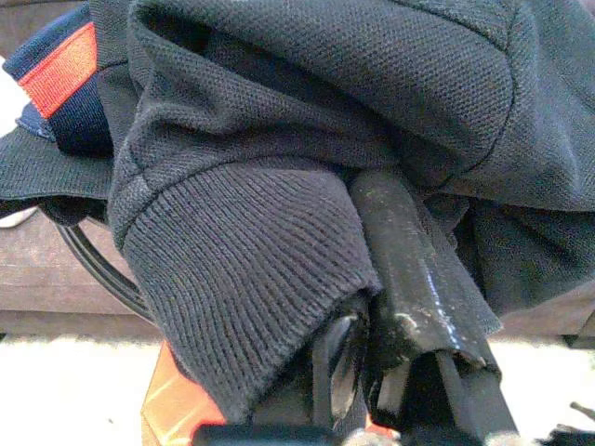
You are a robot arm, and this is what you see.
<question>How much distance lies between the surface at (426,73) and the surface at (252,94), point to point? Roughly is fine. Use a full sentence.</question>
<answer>The distance separating the surface at (426,73) and the surface at (252,94) is roughly 28 millimetres.</answer>
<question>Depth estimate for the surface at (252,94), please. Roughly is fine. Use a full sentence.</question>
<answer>The depth of the surface at (252,94) is 64 millimetres.</answer>
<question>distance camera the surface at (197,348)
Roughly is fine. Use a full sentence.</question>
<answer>Along the camera's viewing axis, the surface at (197,348) is 60 millimetres out.</answer>
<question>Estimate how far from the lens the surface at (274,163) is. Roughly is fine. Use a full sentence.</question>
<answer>The distance between the lens and the surface at (274,163) is 71 millimetres.</answer>
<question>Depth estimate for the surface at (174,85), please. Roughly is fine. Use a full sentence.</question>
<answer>The distance from the camera to the surface at (174,85) is 69 millimetres.</answer>
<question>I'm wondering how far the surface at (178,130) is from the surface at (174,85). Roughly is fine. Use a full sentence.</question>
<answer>A string stretched from the surface at (174,85) to the surface at (178,130) would measure 8 millimetres.</answer>
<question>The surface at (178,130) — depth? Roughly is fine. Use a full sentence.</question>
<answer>Looking through the camera, the surface at (178,130) is about 70 millimetres away.</answer>
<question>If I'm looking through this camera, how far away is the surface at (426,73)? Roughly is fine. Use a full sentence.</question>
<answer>The surface at (426,73) has a depth from the camera of 60 millimetres.</answer>
